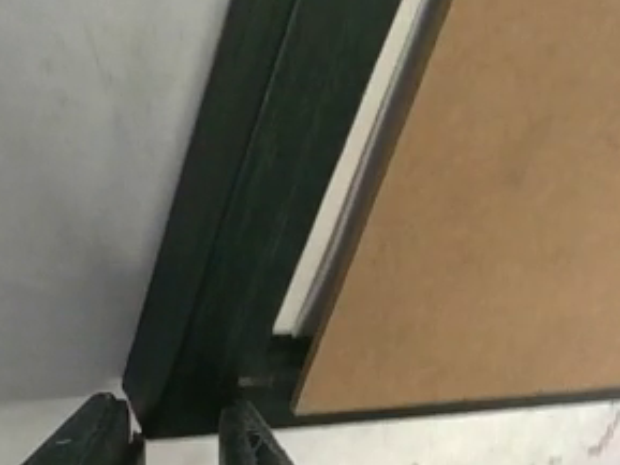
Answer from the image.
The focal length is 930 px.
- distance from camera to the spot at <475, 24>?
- ~0.134 m
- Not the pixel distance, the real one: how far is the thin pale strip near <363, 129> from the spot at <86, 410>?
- ~0.057 m
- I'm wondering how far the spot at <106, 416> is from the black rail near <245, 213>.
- ~0.035 m
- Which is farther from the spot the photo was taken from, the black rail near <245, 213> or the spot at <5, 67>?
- The black rail near <245, 213>
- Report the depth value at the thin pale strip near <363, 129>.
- ~0.138 m
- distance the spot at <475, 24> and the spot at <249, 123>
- ~0.034 m
